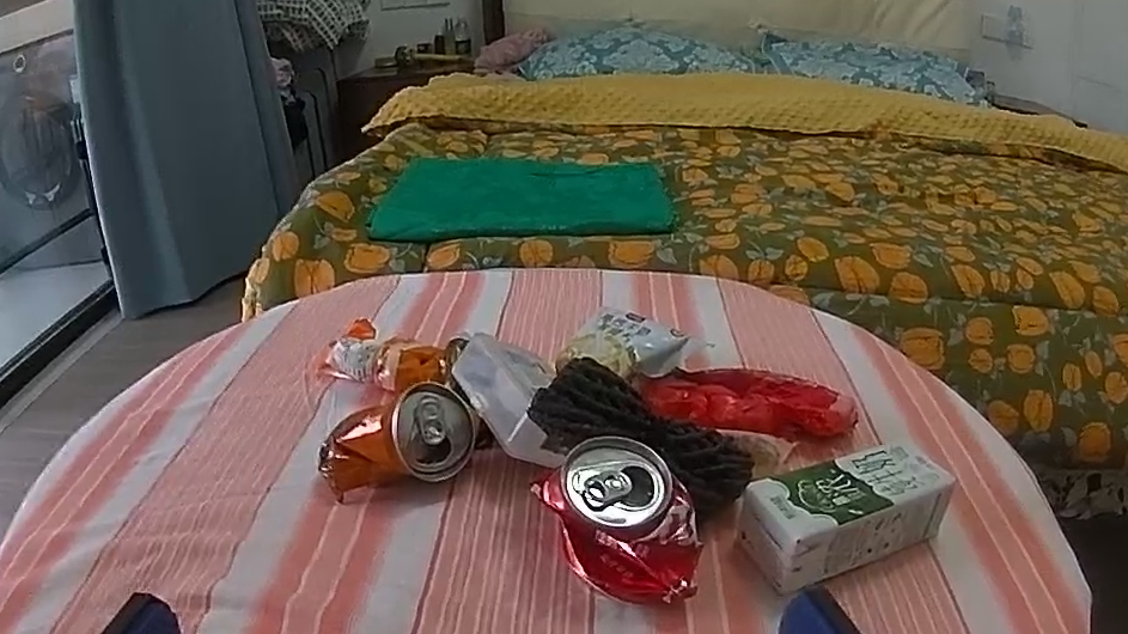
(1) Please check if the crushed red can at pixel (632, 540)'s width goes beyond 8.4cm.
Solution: No
